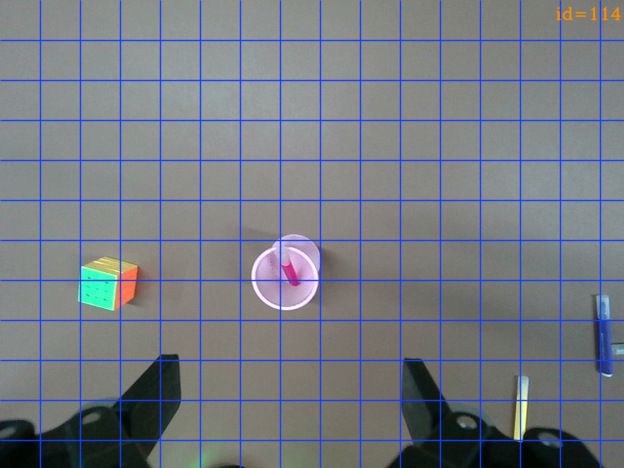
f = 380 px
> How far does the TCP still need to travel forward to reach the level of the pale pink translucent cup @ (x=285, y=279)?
435 mm
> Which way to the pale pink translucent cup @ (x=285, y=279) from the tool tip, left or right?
left
